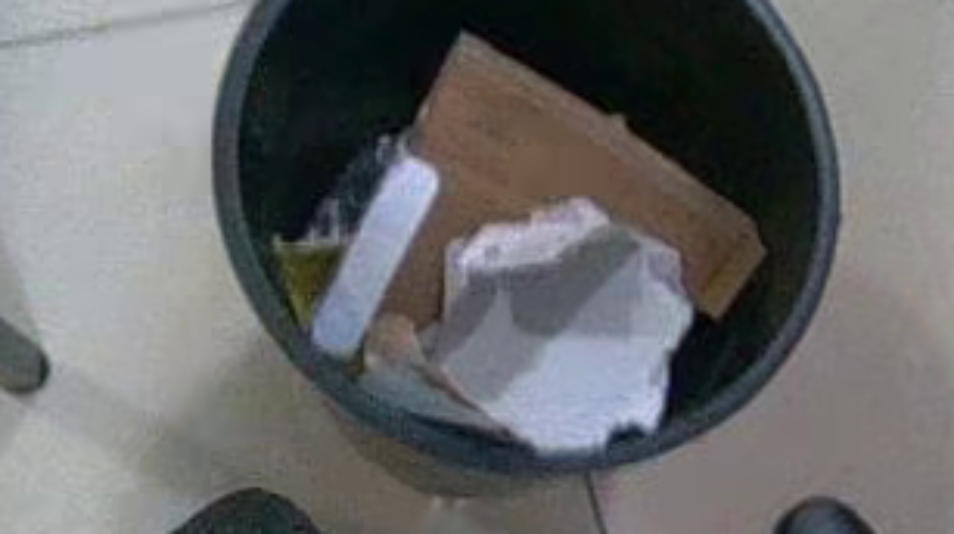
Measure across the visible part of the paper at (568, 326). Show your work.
Real span ≈ 10.6 cm
Edges: (446, 290), (669, 357)
Apparent span = √((669 − 446)² + (357 − 290)²) = 233 px
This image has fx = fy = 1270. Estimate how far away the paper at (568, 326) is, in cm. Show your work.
Depth = focal length × real span / apparent span = 1270 × 10.6 / 233 = 57.8 cm
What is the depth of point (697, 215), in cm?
59.8
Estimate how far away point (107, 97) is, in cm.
69.8
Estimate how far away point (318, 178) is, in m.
0.605
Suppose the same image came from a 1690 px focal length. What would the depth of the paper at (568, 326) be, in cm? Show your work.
Depth = focal length × real span / apparent span = 1690 × 10.6 / 233 = 76.9 cm
